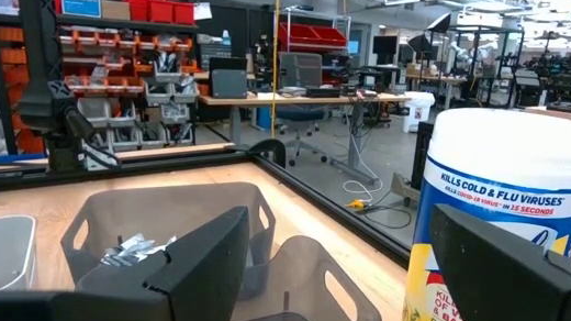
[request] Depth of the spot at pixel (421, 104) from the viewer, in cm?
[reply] 366.9 cm
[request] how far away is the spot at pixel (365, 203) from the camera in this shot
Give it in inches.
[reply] 98.8 in
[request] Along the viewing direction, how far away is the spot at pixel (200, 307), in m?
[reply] 0.071 m
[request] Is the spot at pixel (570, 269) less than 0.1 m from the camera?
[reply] yes
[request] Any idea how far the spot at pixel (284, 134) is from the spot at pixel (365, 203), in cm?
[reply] 168.1 cm
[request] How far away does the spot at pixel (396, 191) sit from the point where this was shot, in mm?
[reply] 2604 mm
